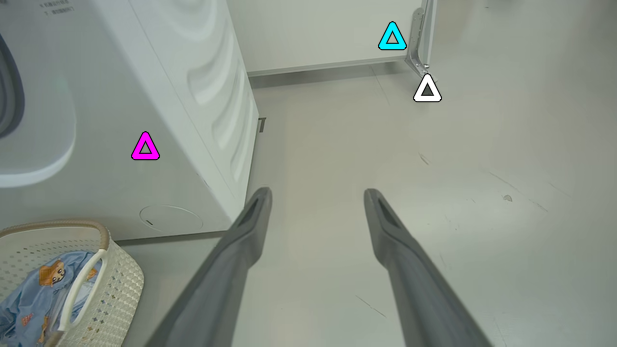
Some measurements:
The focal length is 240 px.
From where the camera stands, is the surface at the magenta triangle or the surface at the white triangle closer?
surface at the magenta triangle
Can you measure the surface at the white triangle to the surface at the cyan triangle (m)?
0.226
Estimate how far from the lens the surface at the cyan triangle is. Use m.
0.839
